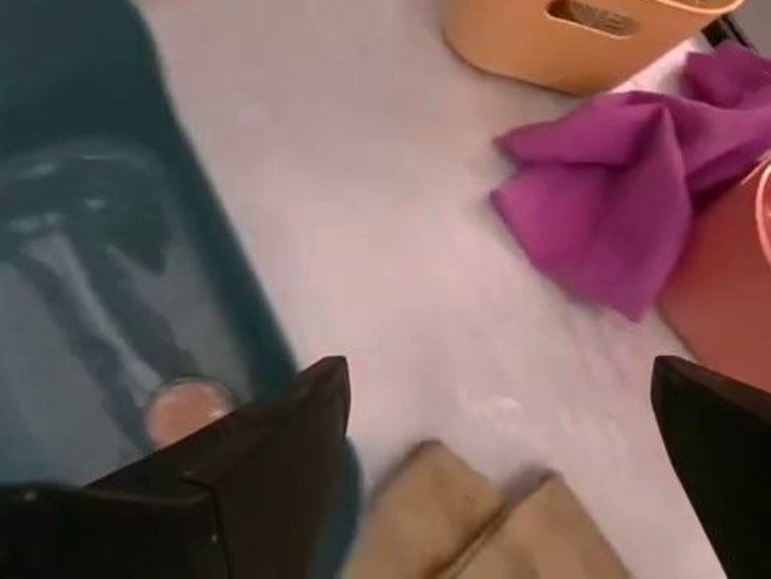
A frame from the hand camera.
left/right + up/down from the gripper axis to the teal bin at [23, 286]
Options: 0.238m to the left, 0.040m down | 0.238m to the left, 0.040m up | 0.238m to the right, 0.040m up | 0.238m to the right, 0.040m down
0.238m to the left, 0.040m down
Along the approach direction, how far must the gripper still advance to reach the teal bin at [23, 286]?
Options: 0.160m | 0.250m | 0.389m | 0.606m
0.160m
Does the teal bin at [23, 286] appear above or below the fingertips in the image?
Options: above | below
above
